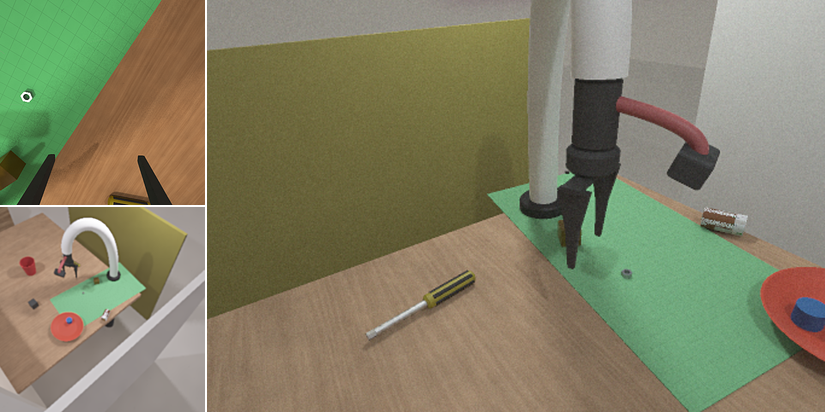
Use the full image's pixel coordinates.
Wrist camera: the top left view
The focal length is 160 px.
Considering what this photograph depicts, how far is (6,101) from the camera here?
0.681 feet

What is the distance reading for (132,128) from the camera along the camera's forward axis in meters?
0.23

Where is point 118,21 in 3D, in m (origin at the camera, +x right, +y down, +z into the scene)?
(0.019, -0.094, 0.183)

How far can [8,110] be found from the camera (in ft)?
0.69

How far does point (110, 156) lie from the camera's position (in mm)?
248

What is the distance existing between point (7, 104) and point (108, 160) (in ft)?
0.55

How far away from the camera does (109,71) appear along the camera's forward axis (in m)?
0.20

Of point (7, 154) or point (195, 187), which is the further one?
point (195, 187)

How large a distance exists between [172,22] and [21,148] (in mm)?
266

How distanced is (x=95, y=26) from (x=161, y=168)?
23.8 centimetres

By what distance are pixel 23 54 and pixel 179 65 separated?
0.646ft

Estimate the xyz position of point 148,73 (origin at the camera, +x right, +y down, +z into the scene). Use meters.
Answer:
(0.060, -0.037, 0.207)

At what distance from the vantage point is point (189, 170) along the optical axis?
0.27 meters

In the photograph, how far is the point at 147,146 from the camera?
0.807ft

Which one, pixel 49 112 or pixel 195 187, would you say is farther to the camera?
pixel 195 187

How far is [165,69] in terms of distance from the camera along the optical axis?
0.21 metres
